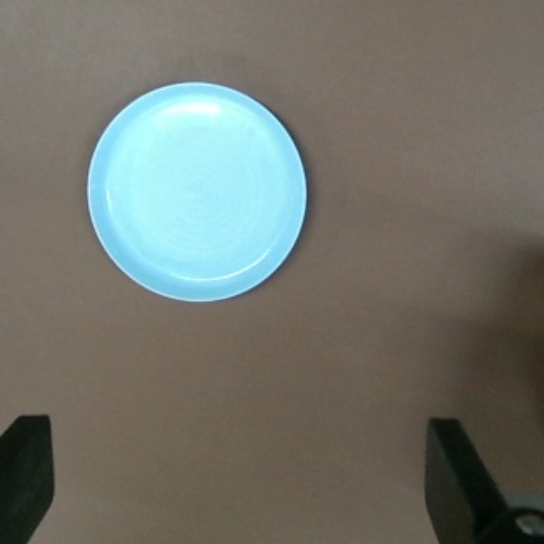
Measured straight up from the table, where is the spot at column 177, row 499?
0.0 centimeters
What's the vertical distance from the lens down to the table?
54.7 centimeters
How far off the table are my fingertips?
39.2 centimeters
